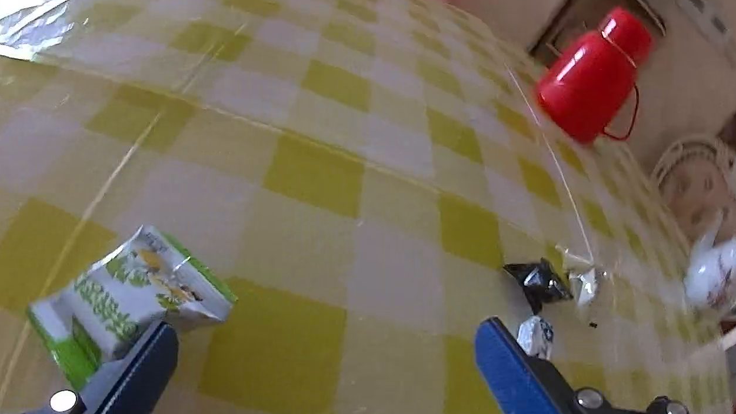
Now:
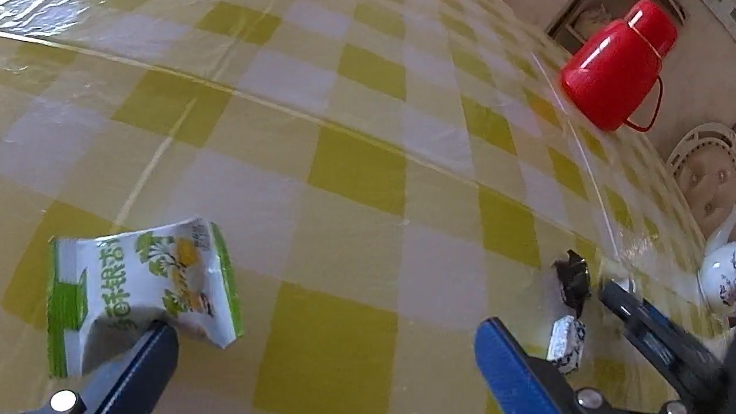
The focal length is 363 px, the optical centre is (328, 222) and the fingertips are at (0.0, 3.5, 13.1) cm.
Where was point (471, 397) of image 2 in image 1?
[427, 394]
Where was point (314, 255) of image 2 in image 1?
[266, 253]
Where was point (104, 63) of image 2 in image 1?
[82, 77]
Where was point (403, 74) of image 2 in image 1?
[370, 88]
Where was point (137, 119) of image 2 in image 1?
[108, 128]
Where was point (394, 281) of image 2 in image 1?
[345, 279]
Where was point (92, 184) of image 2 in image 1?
[64, 185]
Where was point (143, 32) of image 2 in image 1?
[121, 50]
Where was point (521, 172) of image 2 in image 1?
[487, 179]
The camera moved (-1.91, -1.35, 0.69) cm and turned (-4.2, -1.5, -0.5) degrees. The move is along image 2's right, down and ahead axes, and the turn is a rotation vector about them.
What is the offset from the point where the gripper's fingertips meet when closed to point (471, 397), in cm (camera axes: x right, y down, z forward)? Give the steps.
In image 1: (427, 394)
Lens distortion: too large to triangulate
Depth ~ 15.5 cm
Right of the camera ~ 7.1 cm
Down from the camera ~ 8.7 cm
From the fingertips = (right, down, depth) - fingertips = (7.1, 8.7, 15.5) - (0.0, 3.5, 13.1) = (7.1, 5.2, 2.4) cm
Would the fingertips close on that exact spot? no
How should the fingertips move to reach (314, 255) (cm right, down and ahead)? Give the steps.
In image 1: (266, 253)
Lens distortion: small
Without the rotation = (266, 253) rotated by (4.2, 1.5, 0.5) degrees = (276, 226)
Shift in x = 276 - 314 = -38 px
Pixels from centre = 276 - 328 = -52 px
Depth = (focal length * move right - pixels from centre * move ahead) / shift = (363 * (-1.91) - (-52) * 0.69) / (-38) = (-693.33 - (-35.88)) / (-38) = -657.45 / (-38) = 17.3 cm
Right of the camera = (x - centre x) * depth / focal length = (314 - 328) * 17.3 / 363 = -0.7 cm
Down from the camera = (y - centre y) * depth / focal length = (255 - 222) * 17.3 / 363 = 1.6 cm
From the fingertips = (right, down, depth) - fingertips = (-0.7, 1.6, 17.3) - (0.0, 3.5, 13.1) = (-0.7, -1.9, 4.2) cm
Would the fingertips close on that exact spot? no
